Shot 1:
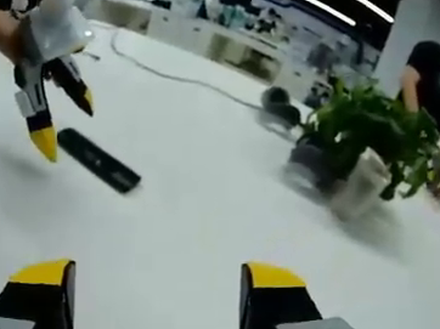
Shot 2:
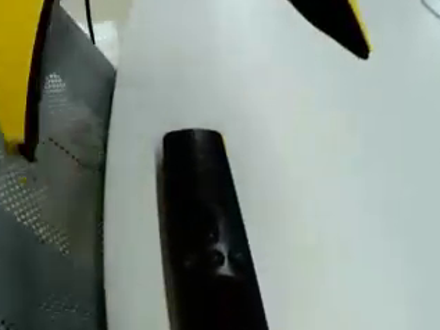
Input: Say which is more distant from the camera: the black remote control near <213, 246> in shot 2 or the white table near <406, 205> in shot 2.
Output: The white table
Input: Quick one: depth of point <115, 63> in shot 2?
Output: 27.0 cm
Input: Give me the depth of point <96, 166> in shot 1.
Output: 31.6 cm
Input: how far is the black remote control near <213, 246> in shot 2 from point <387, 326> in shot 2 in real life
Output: 10.0 cm
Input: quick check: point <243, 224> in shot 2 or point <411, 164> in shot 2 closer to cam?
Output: Point <243, 224> in shot 2
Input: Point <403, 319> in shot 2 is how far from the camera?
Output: 11.6 cm
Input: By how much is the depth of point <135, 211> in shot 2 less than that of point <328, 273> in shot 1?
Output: 19.1 cm
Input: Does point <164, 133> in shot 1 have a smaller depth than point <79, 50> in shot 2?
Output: No
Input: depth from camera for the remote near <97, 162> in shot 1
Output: 32.1 cm
